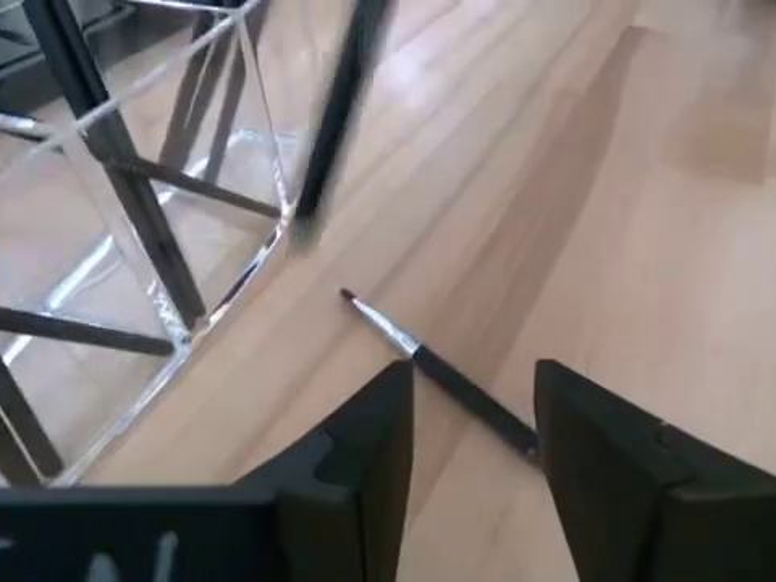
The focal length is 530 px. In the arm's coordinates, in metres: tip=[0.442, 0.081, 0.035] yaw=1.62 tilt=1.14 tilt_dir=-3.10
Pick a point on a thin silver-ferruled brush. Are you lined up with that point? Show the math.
Thin silver-ferruled brush: pixel (434, 372)
Going straight down, the gripper lands at: (465, 480)
Error right in the image ≈ -0.007 m
Error up in the image ≈ 0.032 m
Image right, in the arm's axes = (cos(yaw), sin(yaw)) = (cos(1.62), sin(1.62)) = (-0.049, 0.999)
Image up, in the arm's axes = (-sin(yaw), cos(yaw)) = (-0.999, -0.049)
Move = error right × image right + error up × image up = -0.007 × (-0.049, 0.999) + 0.032 × (-0.999, -0.049) = (-0.032, -0.009) m
Target = tip + move = (0.442, 0.081) + (-0.032, -0.009) = (0.410, 0.072) m
Length of the move = √((-0.032)² + (-0.009)²) = 0.033 m
Lined up (within 0.02 m)? 0.033 ≥ 0.02, so no
